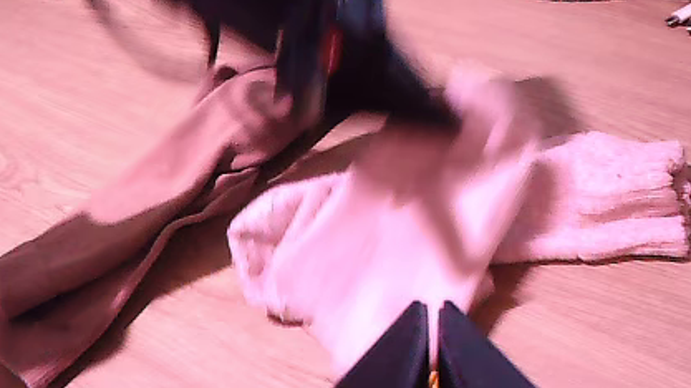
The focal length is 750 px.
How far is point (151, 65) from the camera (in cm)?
58.3
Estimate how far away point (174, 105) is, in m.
0.54
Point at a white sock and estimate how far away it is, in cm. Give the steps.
Position in the image: (378, 246)
Endpoints: (237, 278), (633, 141)
Size in pixels = √((633 - 237)² + (278 - 141)²) = 419 px
Actual size ≈ 22.0 cm
Distance from the camera = focal length · actual size / size in pixels = 750 · 22.0 / 419 = 39.4 cm
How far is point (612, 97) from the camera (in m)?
0.46
